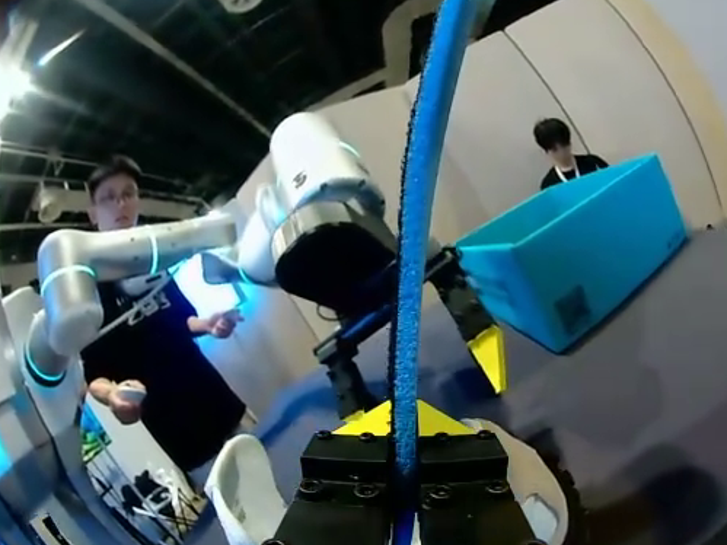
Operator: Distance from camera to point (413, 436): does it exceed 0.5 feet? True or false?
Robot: false
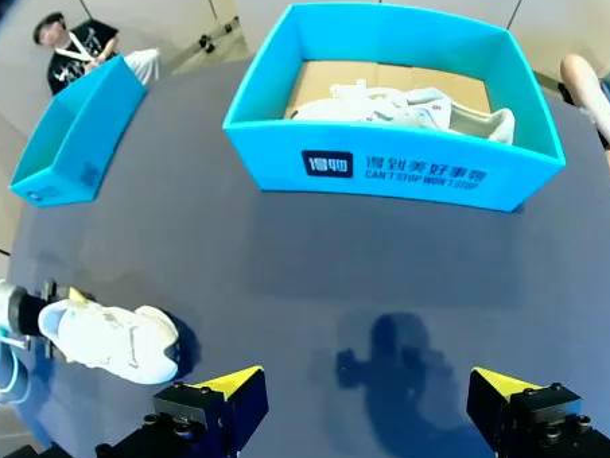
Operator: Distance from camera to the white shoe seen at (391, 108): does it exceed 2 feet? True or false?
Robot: false
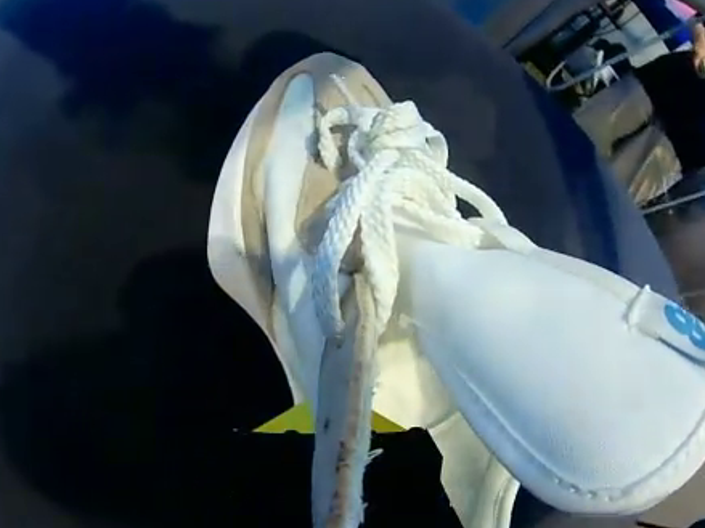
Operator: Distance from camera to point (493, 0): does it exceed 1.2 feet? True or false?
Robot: true
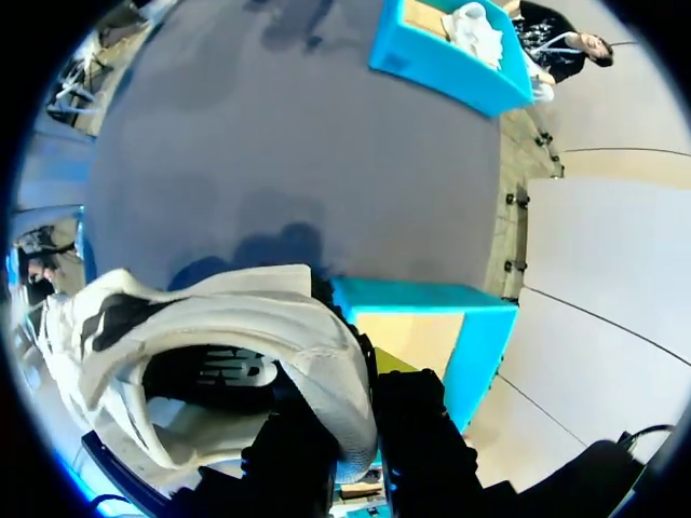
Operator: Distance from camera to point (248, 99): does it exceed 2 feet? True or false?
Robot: false
